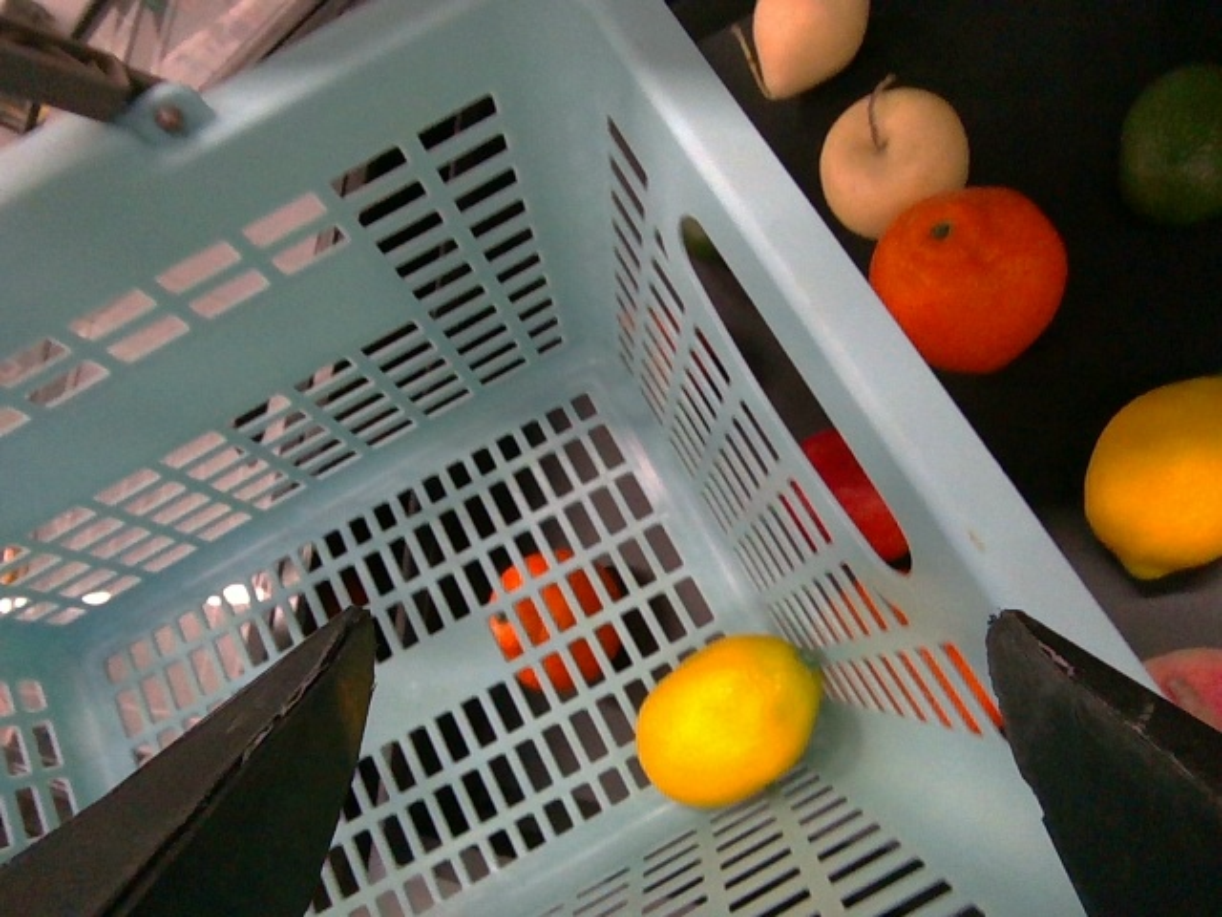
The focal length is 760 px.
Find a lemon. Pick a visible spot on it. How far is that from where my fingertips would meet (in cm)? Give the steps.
Where the fingertips would meet: pixel (671, 638), depth ≈ 10.0 cm
Lemon: pixel (730, 717), depth ≈ 28.1 cm
Ahead = object depth − fingertip depth = 28.1 − 10.0 = 18.1 cm
Right of the fingertips ≈ 3.6 cm
Down from the fingertips ≈ 7.0 cm
Distance = √(ahead² + right² + down²) = √(18.1² + 3.6² + 7.0²) = 19.7 cm
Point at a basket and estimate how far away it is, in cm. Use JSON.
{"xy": [860, 325], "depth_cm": 15.8}
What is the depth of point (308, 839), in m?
0.084
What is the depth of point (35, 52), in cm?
15.3
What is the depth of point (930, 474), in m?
0.146
